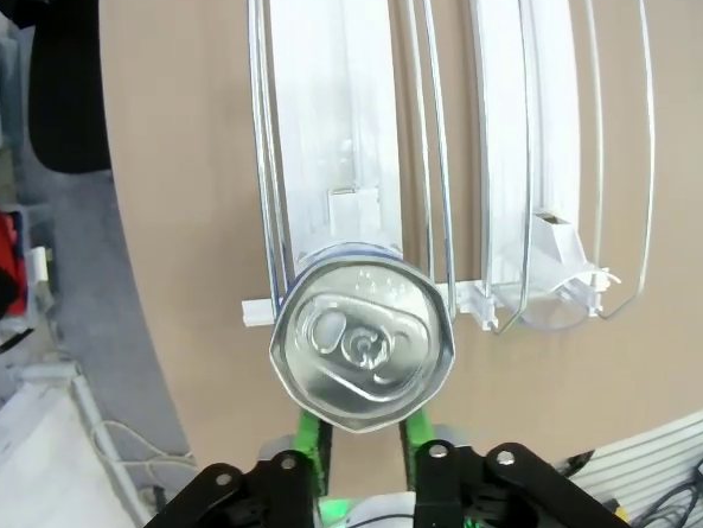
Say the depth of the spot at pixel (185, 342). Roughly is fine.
27 centimeters
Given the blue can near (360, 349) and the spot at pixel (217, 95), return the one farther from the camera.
the spot at pixel (217, 95)
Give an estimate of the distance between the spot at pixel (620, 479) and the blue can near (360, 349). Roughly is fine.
66 centimeters
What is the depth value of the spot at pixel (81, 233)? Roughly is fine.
113 centimeters
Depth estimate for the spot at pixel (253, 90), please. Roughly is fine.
22 centimeters
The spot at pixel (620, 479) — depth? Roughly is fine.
52 centimeters
